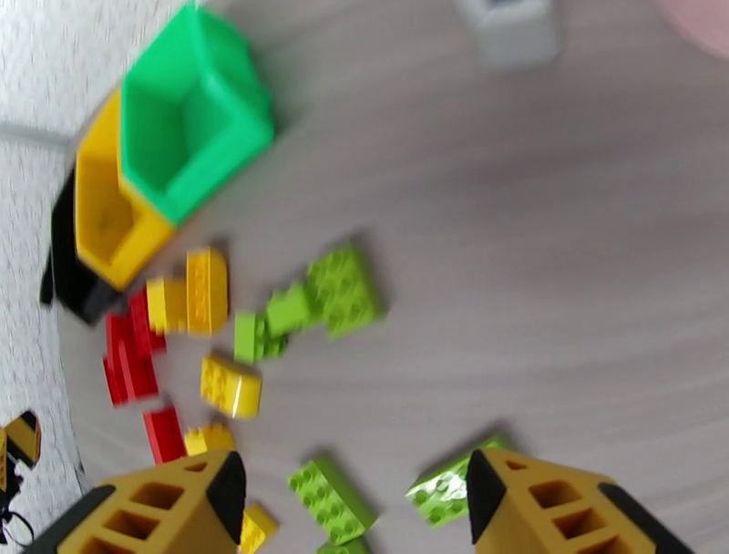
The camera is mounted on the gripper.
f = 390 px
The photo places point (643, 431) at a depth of 0.15 m.
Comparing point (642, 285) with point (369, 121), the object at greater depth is point (369, 121).
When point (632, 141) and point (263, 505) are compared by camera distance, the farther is point (263, 505).
